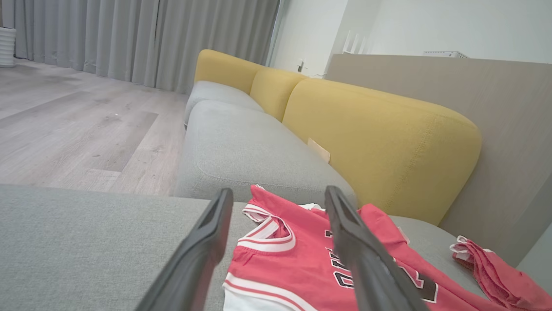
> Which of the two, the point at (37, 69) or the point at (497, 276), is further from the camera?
the point at (37, 69)
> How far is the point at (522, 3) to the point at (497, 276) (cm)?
125 cm
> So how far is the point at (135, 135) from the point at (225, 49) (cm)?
232 cm
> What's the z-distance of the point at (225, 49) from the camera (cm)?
346 cm
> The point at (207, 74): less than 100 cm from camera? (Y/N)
N
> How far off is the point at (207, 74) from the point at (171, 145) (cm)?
144 cm
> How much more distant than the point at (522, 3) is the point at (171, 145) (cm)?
61 cm
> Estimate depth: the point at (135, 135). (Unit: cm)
158 cm
